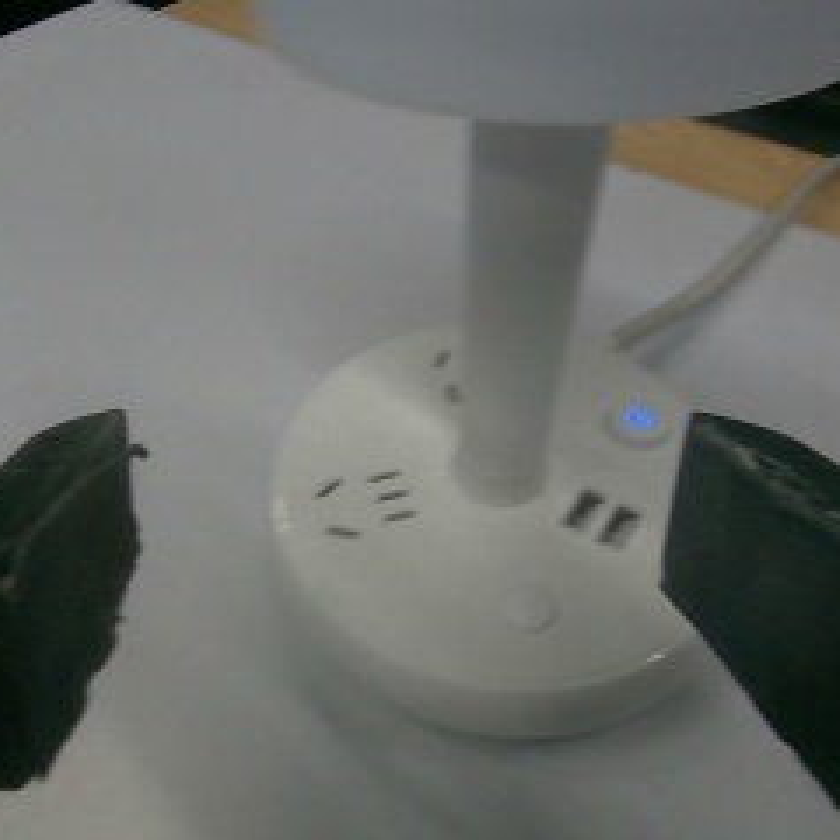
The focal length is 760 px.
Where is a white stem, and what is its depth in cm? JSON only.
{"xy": [533, 162], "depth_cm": 12.3}
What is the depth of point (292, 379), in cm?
26.1
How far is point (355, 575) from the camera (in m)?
0.175
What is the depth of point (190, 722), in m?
0.184
